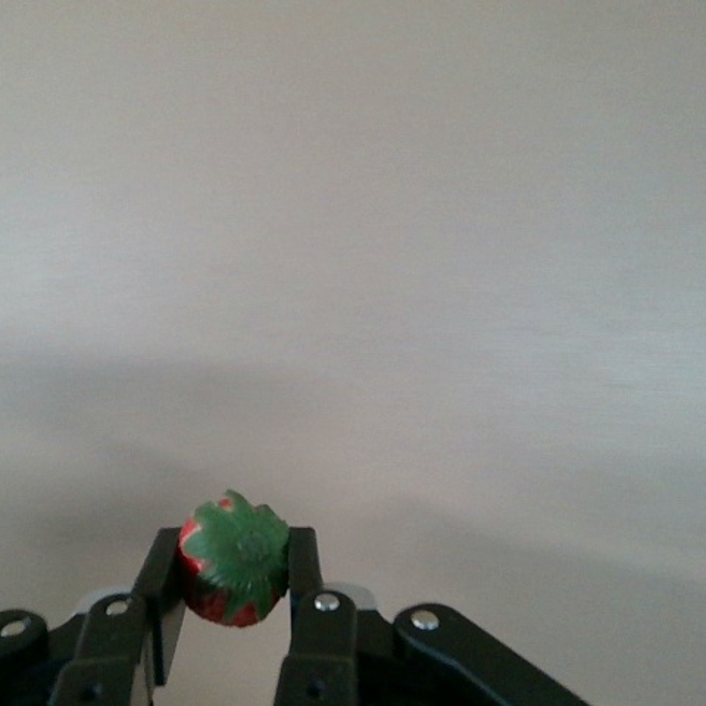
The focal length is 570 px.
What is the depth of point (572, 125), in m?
0.246
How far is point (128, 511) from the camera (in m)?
0.269
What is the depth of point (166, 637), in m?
0.130
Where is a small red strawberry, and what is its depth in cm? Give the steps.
Pixel: (233, 540)
Opposite edges: (229, 624), (236, 493)
Size in pixels = sqrt((236 - 229)**2 + (624 - 493)**2) = 131 px
Real size ~ 3.3 cm
Depth = focal length * real size / size in pixels = 570 * 3.3 / 131 = 14.4 cm
